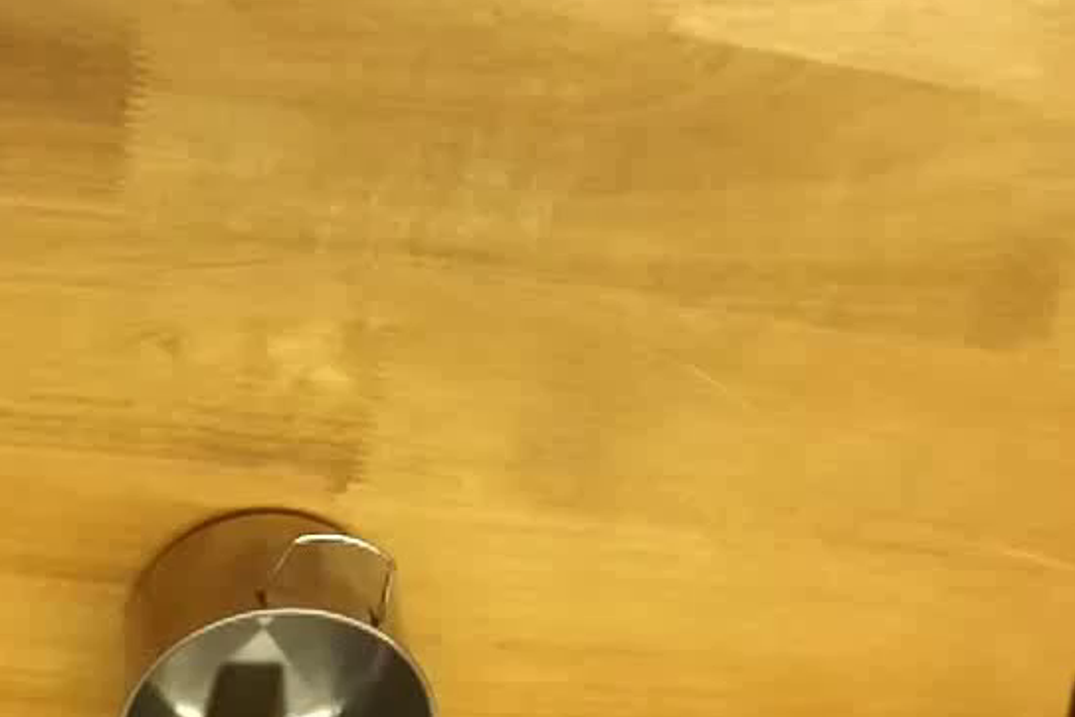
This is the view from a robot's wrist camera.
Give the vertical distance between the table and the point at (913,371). 0 cm
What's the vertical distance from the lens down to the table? 41 cm
